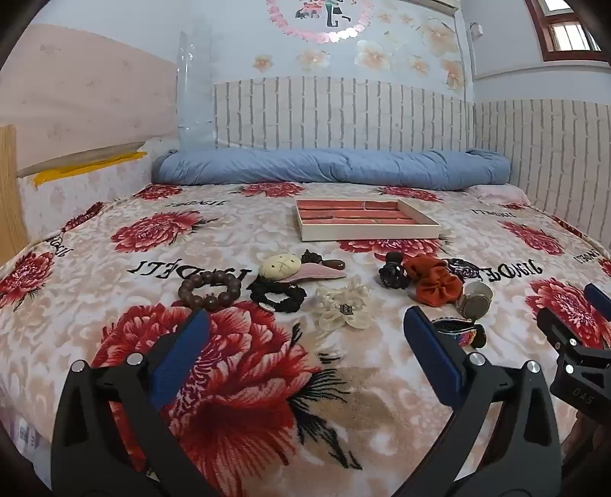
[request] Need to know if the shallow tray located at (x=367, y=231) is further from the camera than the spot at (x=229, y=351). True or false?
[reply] True.
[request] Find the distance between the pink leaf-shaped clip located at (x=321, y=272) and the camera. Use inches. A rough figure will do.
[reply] Roughly 14 in.
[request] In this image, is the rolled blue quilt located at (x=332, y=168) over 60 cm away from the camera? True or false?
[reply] True.
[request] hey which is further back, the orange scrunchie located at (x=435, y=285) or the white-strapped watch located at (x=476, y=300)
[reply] The orange scrunchie.
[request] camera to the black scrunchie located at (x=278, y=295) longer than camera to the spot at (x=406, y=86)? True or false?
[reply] False.
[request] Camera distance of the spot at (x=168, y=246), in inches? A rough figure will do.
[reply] Roughly 18 in.
